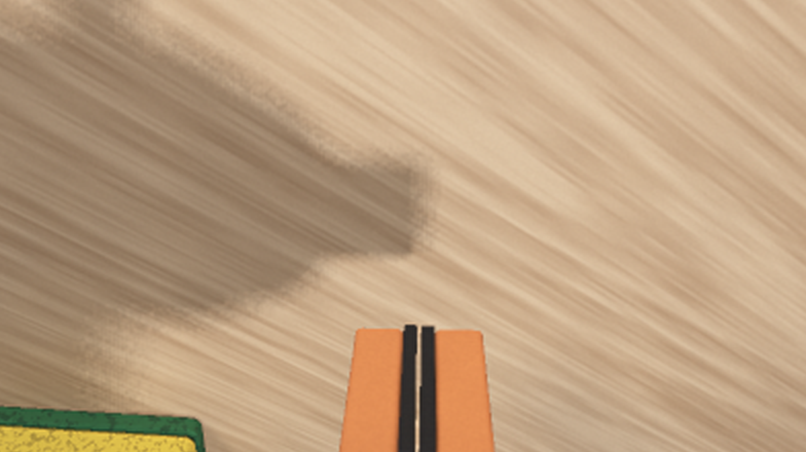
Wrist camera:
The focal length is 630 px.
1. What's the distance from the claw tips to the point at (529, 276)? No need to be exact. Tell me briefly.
About 6 centimetres straight-line.
